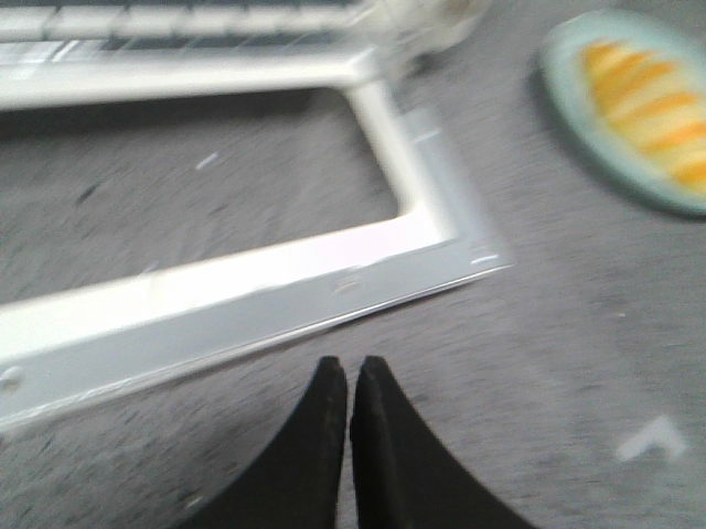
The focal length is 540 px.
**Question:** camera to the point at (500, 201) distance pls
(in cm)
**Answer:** 33.8 cm

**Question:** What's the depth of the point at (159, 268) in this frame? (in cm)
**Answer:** 24.3 cm

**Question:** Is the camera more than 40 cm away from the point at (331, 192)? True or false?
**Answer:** false

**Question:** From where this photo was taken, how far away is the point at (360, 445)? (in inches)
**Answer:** 3.7 in

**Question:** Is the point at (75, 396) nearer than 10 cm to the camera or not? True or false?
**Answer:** false

